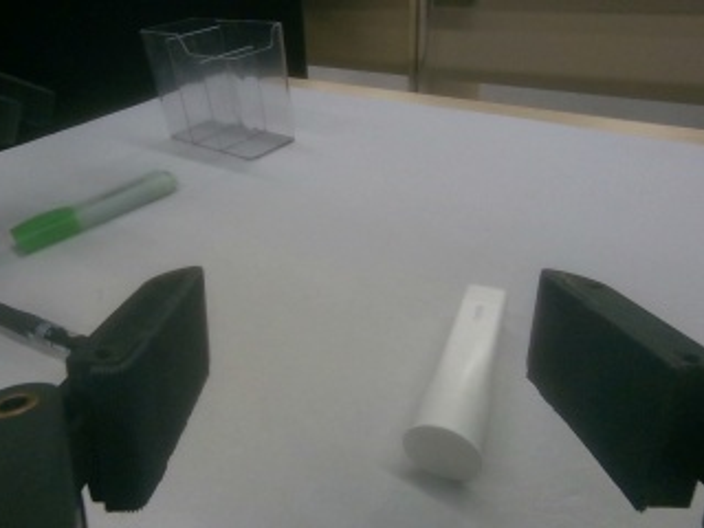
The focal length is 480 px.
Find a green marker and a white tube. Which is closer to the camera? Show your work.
Green marker: pixel (67, 221), depth ~ 33.4 cm
White tube: pixel (443, 438), depth ~ 15.8 cm
Compare the depths: 15.8 < 33.4
Closer: white tube
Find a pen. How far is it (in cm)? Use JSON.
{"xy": [45, 335], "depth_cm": 23.8}
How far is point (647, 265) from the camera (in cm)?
25.8
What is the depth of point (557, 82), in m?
1.557
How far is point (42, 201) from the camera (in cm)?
38.7
